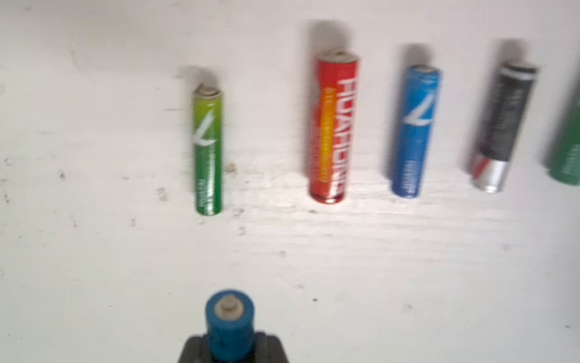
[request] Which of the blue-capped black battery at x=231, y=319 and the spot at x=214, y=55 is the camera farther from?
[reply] Probably the spot at x=214, y=55.
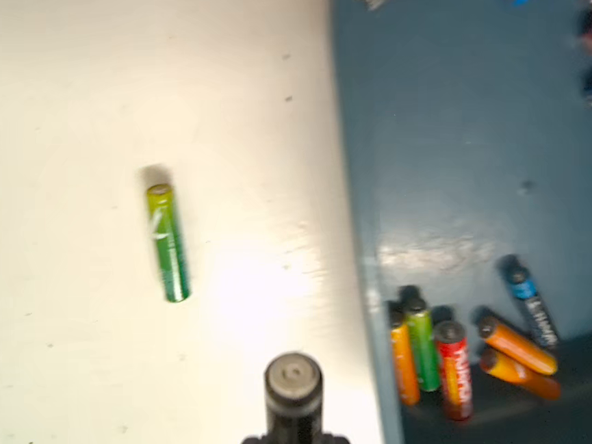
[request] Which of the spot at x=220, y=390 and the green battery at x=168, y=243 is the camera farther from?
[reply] Probably the spot at x=220, y=390.
